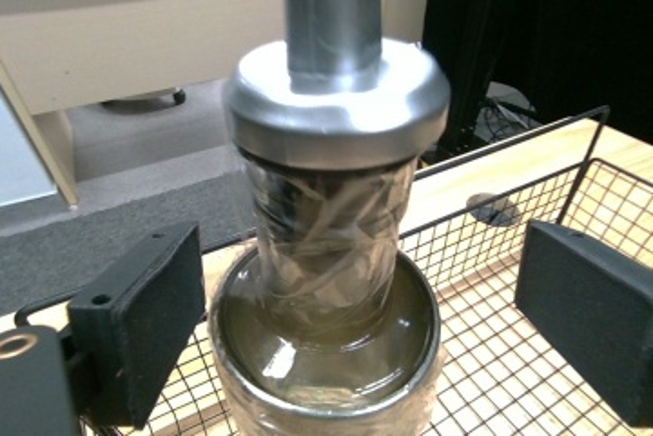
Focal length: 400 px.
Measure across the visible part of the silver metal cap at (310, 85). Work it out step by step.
Actual size ≈ 3.3 cm
Edges: (227, 85), (448, 85)
Size in the image = 448 - 227 = 221 px
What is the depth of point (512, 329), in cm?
27.2
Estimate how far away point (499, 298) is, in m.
0.292
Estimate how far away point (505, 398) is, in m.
0.236
